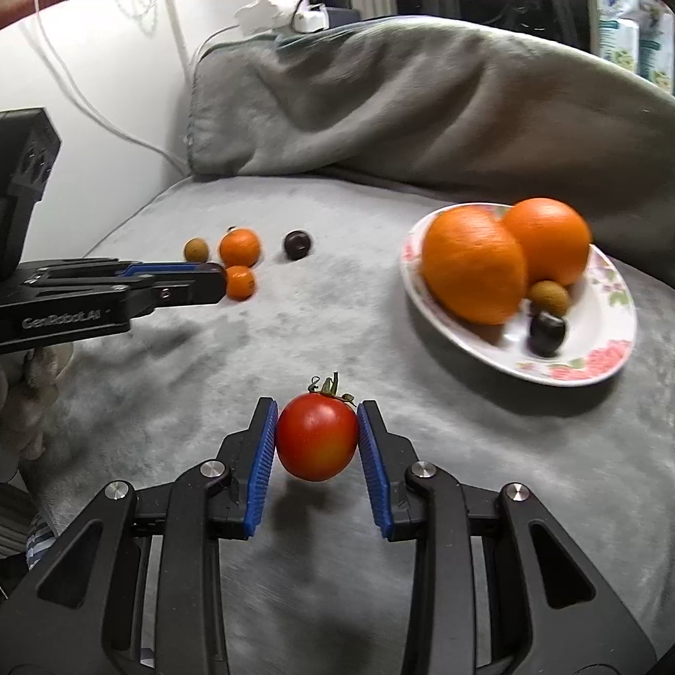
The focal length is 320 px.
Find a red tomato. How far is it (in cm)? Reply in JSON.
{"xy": [317, 432], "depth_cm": 10.3}
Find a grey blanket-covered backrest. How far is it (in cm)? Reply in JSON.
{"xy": [456, 108], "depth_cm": 22.3}
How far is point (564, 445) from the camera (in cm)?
12.3
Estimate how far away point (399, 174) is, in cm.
31.7
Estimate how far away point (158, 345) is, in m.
0.216
